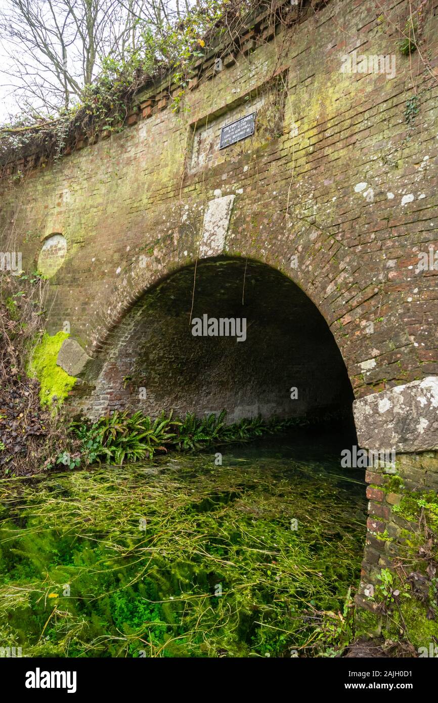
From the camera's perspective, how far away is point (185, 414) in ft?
25.6

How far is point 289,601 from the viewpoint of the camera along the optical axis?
10.3ft

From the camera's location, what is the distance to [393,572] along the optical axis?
2666 mm

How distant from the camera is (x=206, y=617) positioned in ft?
9.74

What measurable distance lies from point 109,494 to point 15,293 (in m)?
4.42

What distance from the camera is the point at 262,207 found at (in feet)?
14.0

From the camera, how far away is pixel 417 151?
9.91 feet

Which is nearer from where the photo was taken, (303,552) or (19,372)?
(303,552)

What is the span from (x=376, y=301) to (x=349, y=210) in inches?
35.5

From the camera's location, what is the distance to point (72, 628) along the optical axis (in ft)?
9.16

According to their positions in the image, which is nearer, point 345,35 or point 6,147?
point 345,35

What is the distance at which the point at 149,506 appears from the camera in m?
4.86

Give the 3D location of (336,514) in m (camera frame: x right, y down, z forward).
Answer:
(1.50, 2.08, 4.98)

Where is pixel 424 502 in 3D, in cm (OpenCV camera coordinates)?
(138, 102, 262)

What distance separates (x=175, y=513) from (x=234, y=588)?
5.09ft

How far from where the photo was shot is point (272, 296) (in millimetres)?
6355

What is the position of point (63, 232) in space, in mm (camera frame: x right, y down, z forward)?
(-2817, -2157, 7066)

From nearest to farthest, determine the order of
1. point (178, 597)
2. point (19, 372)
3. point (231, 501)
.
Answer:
point (178, 597)
point (231, 501)
point (19, 372)

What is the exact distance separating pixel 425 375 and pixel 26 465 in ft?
17.9

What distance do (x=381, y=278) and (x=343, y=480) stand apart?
14.5 feet

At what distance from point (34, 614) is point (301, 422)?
330 inches

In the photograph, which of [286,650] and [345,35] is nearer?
[286,650]

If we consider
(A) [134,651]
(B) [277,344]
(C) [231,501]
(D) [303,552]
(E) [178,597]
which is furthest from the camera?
(B) [277,344]
